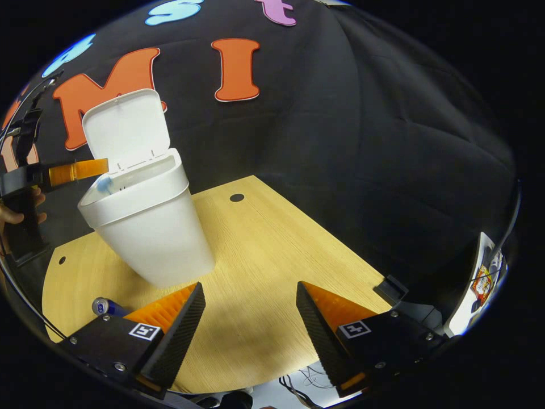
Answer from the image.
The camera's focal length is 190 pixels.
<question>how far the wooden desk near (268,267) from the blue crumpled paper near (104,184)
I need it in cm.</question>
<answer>44.8 centimeters</answer>
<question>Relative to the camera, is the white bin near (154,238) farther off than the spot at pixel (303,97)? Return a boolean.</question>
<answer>False</answer>
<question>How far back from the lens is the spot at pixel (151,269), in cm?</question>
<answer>29.3 centimeters</answer>
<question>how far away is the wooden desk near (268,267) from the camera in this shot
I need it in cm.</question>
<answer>40.2 centimeters</answer>
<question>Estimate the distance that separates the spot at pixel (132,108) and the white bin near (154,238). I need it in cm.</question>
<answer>33.1 centimeters</answer>
